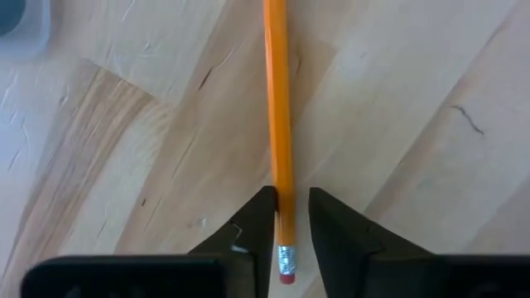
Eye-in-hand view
The gap between the jaw tips and the orange pencil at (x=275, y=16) is about 7 centimetres.
